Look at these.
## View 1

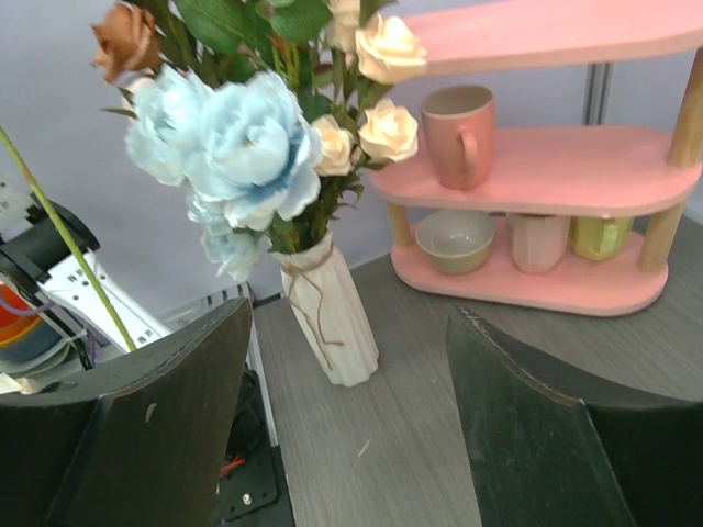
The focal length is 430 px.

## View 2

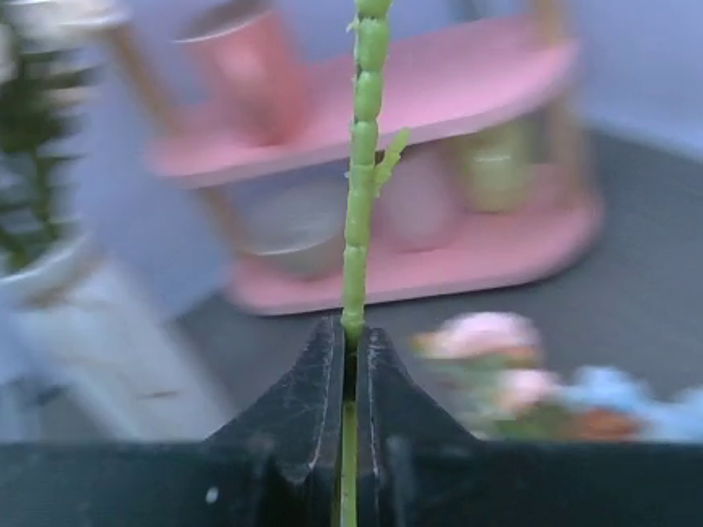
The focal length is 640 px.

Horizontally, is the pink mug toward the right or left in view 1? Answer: right
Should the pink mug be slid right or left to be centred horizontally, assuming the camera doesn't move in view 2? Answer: right
